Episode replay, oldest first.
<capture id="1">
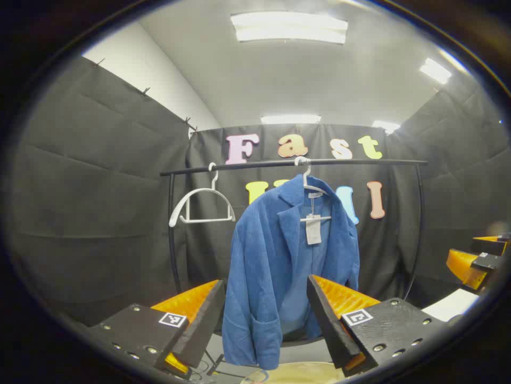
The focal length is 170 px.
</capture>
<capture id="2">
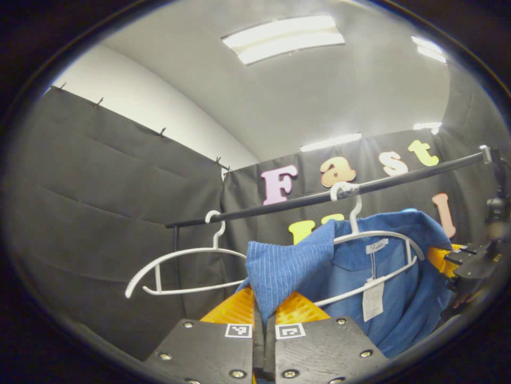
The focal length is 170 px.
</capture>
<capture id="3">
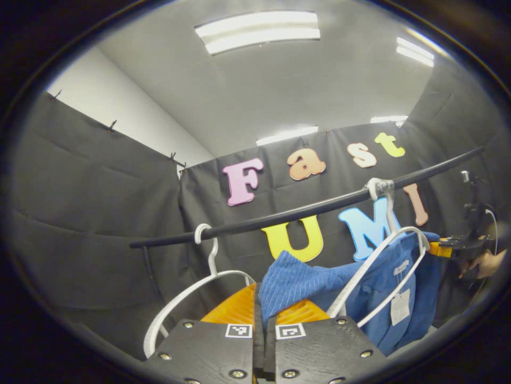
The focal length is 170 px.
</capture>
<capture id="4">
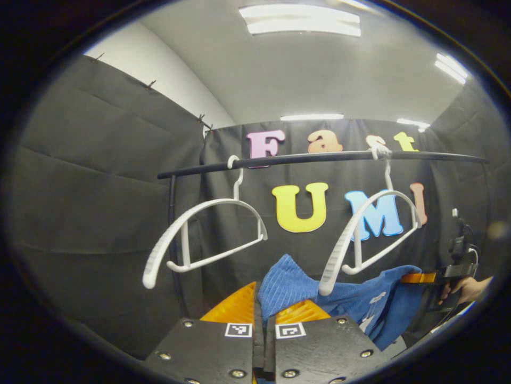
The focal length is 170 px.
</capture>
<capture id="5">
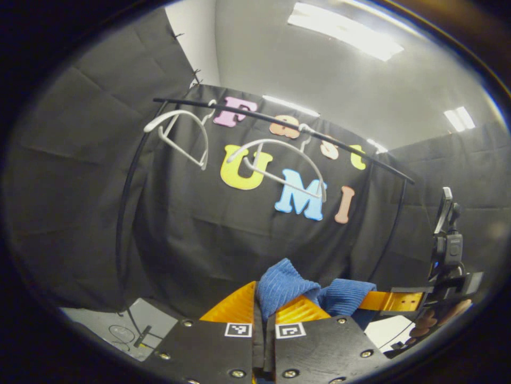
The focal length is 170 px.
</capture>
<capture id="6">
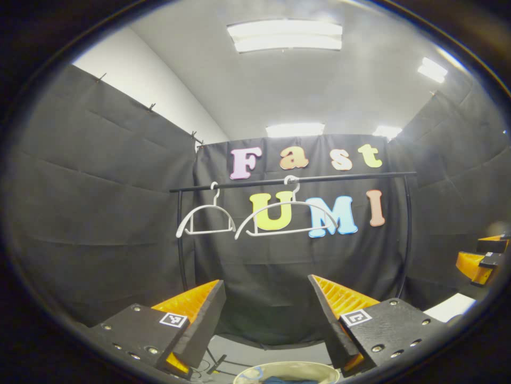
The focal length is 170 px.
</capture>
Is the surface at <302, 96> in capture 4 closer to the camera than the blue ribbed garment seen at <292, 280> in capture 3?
No.

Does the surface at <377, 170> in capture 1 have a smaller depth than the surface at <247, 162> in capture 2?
Yes.

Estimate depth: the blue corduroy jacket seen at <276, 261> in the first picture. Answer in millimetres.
387 mm.

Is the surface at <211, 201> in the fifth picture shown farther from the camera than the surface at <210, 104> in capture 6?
No.

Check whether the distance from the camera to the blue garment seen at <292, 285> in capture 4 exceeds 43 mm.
Yes.

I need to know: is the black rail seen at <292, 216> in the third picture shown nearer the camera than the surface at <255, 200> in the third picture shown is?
Yes.

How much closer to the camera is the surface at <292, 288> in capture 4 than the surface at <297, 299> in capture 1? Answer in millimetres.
313 mm.

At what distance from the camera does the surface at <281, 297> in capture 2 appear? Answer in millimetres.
97 mm.

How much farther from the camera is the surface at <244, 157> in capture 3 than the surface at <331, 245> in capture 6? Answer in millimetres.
212 mm.

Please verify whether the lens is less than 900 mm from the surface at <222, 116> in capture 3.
No.

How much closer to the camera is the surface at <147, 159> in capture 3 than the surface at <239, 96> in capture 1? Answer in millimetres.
1206 mm.

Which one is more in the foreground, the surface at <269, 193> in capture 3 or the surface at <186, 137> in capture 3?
The surface at <269, 193> in capture 3.

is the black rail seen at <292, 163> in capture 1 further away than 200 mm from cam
Yes.

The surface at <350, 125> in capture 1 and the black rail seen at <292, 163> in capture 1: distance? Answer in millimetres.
1359 mm.

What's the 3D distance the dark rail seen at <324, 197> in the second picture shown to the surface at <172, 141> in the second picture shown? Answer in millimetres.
1299 mm.

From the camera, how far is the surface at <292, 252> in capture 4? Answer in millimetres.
871 mm.

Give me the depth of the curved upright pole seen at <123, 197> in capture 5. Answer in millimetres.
451 mm.

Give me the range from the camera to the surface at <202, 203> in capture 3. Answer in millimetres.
1146 mm.

